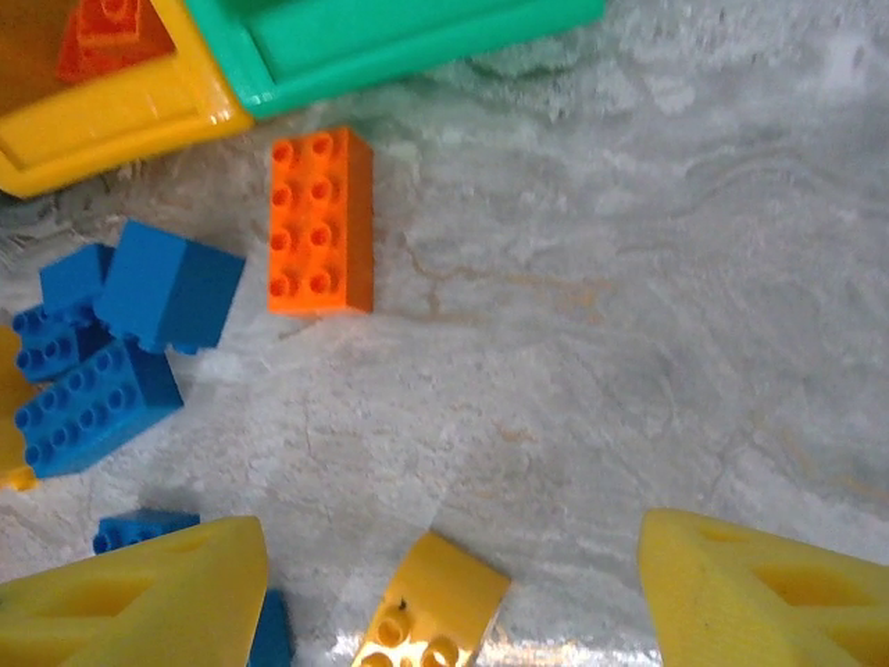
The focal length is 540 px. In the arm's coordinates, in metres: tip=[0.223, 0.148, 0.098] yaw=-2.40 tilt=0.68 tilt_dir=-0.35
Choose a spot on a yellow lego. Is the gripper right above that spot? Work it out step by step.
Yellow lego: pixel (431, 605)
Where the gripper would land: (545, 482)
Error right in the image ≈ -0.032 m
Error up in the image ≈ -0.035 m
Image right, in the arm's axes = (cos(yaw), sin(yaw)) = (cos(-2.40), sin(-2.40)) = (-0.737, -0.675)
Image up, in the arm's axes = (-sin(yaw), cos(yaw)) = (0.675, -0.737)
Move = error right × image right + error up × image up = -0.032 × (-0.737, -0.675) + (-0.035) × (0.675, -0.737) = (0.000, 0.047) m
Target = tip + move = (0.223, 0.148) + (0.000, 0.047) = (0.223, 0.195) m
Distance to move = √(0.000² + 0.047²) = 0.047 m
Lined up (within 0.02 m)? 0.047 ≥ 0.02, so no
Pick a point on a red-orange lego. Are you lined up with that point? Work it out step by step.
Red-orange lego: pixel (321, 220)
Where the gripper would land: (545, 482)
Error right in the image ≈ -0.068 m
Error up in the image ≈ 0.088 m
Image right, in the arm's axes = (cos(yaw), sin(yaw)) = (cos(-2.40), sin(-2.40)) = (-0.737, -0.675)
Image up, in the arm's axes = (-sin(yaw), cos(yaw)) = (0.675, -0.737)
Move = error right × image right + error up × image up = -0.068 × (-0.737, -0.675) + 0.088 × (0.675, -0.737) = (0.110, -0.019) m
Target = tip + move = (0.223, 0.148) + (0.110, -0.019) = (0.333, 0.129) m
Distance to move = √(0.110² + (-0.019)²) = 0.112 m
Lined up (within 0.02 m)? 0.112 ≥ 0.02, so no
